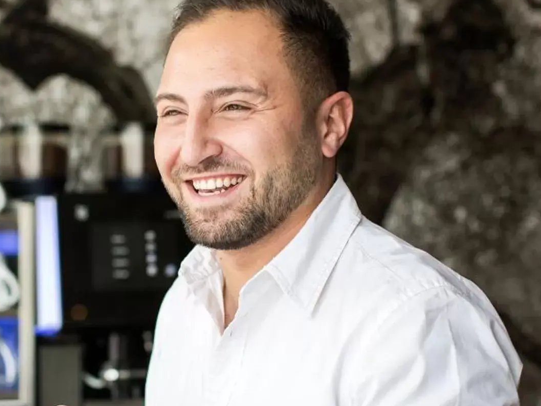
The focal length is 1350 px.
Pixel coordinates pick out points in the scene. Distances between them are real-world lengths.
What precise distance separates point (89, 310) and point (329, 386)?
7.51ft

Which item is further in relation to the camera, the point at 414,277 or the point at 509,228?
the point at 509,228

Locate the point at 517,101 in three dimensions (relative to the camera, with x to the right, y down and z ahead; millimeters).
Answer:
(898, -368, 5074)

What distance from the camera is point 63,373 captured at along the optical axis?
12.4 ft

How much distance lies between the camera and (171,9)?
14.9ft

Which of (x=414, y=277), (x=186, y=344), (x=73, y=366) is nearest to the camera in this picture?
(x=414, y=277)

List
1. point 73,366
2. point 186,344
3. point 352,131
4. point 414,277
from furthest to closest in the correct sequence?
1. point 352,131
2. point 73,366
3. point 186,344
4. point 414,277

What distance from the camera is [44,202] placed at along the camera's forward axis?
384cm

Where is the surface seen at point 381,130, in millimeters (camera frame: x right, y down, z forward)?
(388, -252, 4836)

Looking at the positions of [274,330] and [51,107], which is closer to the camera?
[274,330]

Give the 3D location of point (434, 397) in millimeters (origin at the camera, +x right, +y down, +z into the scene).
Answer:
(175, 208, 1456)

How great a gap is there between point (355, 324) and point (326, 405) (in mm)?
102

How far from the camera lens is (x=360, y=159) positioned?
4803mm

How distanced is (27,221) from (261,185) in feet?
6.86

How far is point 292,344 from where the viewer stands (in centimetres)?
165

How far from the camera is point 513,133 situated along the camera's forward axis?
16.6 ft

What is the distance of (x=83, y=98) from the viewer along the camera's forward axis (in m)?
4.44

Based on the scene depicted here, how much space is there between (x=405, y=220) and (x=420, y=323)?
3.35 metres

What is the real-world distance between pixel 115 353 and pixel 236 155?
2.24m

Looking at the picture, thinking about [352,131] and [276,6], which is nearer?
[276,6]

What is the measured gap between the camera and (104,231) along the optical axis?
152 inches

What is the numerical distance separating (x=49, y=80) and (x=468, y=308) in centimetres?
305

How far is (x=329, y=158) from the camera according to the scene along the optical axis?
1825 millimetres
